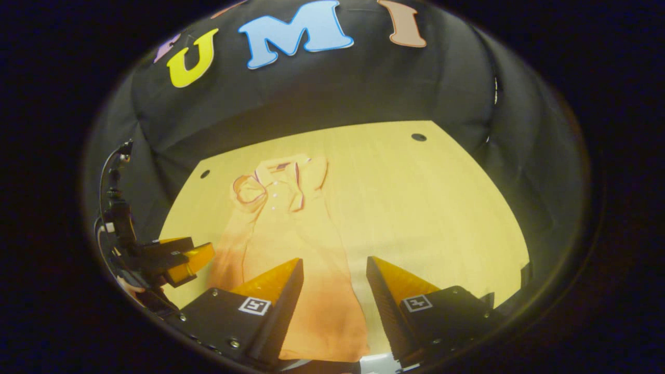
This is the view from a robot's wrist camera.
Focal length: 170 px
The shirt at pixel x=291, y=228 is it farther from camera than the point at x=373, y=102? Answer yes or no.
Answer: No
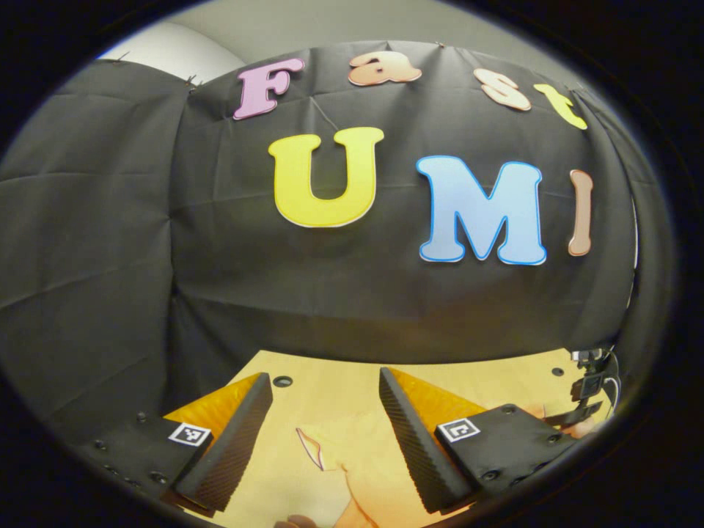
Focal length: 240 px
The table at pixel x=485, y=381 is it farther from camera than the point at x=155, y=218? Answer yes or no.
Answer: No
